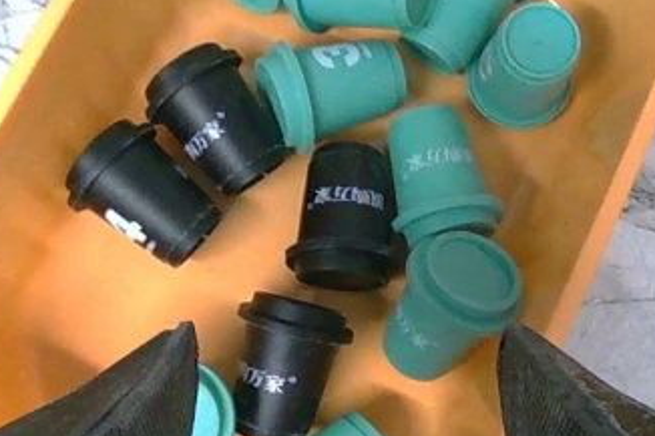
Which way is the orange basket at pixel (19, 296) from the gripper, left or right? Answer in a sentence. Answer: To bring the tool in line with the orange basket at pixel (19, 296), nudge it left.
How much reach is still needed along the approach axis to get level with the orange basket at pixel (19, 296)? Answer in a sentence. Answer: Along where the gripper points, the separation between its tips and the orange basket at pixel (19, 296) is 70 mm.
